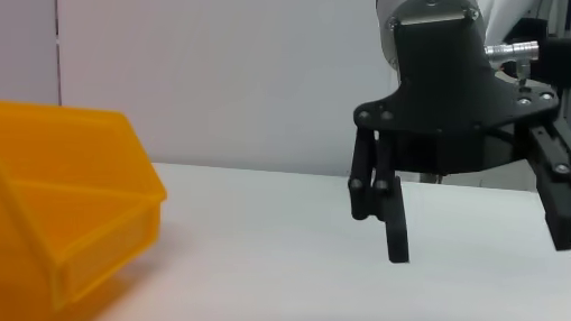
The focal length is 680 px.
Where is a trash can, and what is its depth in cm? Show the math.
Position in the image: (61, 236)
Edges: (79, 109), (79, 318)
Span in the image = 318 - 109 = 209 px
Actual span ≈ 15.5 cm
Depth = focal length * actual span / span in the image = 680 * 15.5 / 209 = 50.4 cm
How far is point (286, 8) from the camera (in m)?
0.801
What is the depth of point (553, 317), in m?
0.492
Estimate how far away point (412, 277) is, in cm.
54.4
